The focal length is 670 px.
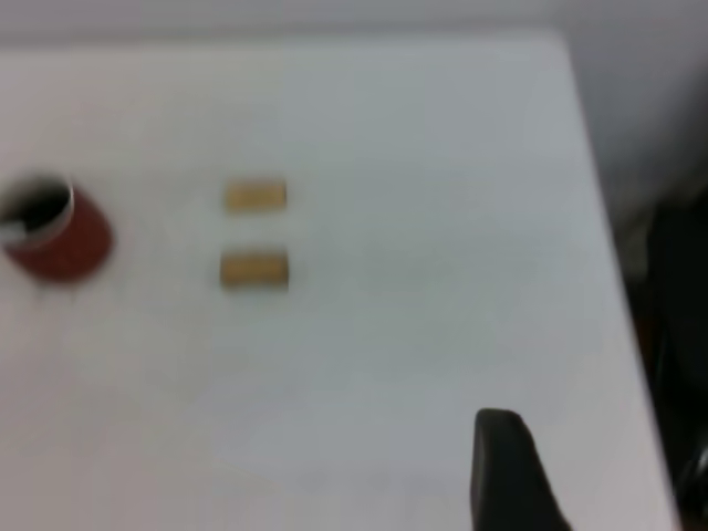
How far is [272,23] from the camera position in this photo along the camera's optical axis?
0.79 meters

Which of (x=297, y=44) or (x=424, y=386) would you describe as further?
(x=297, y=44)

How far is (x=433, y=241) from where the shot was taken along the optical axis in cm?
67.2

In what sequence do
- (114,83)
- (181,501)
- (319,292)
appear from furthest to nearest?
(114,83) → (319,292) → (181,501)

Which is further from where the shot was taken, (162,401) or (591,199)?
(591,199)

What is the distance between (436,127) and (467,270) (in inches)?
7.07

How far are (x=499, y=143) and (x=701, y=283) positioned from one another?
319 mm

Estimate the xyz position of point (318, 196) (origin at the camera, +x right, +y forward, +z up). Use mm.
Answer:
(-31, 699, 78)

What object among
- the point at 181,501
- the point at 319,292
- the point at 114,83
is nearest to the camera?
the point at 181,501

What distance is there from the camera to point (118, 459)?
57.1 centimetres

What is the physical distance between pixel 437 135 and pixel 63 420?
0.47m

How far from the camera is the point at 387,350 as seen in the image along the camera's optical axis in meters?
0.62

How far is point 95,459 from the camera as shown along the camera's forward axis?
0.57m

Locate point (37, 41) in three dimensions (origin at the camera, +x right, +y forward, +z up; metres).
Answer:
(-0.367, 0.802, 0.272)

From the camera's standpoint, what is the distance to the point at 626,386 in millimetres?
597

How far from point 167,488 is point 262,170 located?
13.02 inches

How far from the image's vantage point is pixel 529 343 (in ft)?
2.03

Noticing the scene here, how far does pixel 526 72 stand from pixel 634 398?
1.276 feet

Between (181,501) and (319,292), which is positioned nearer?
(181,501)

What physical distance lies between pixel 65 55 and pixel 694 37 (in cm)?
75.8

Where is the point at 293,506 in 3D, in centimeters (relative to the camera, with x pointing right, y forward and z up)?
(-4.4, 55.2, -19.2)

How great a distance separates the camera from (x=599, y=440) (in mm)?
575

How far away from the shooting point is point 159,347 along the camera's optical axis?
0.62 metres
